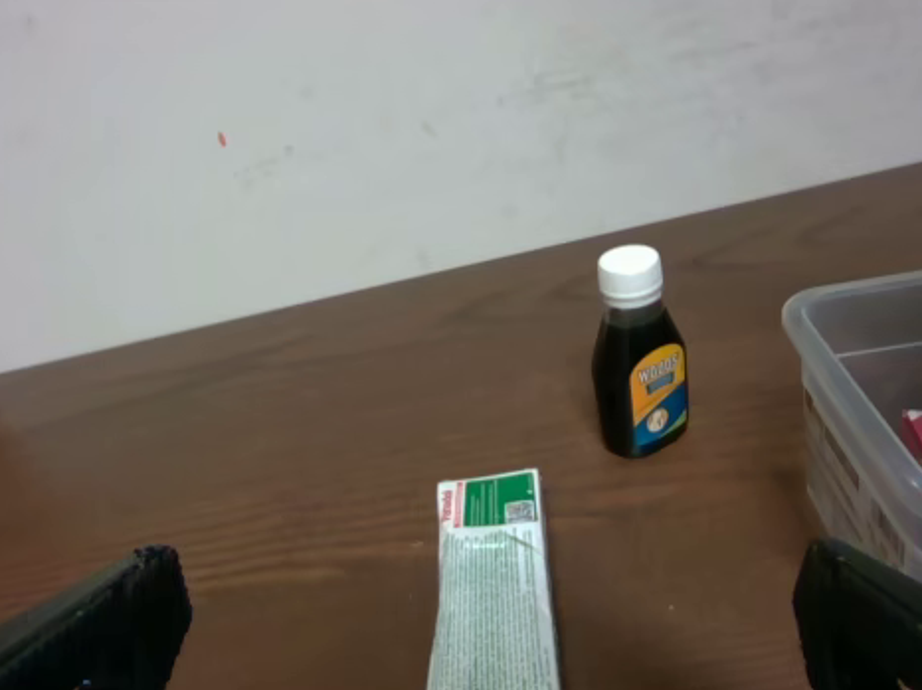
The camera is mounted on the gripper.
Question: Camera-to-container at (891,335) range (centimeters)? Round it.
Answer: 27

Question: left or right of the jaws: the container at (891,335)
Answer: right

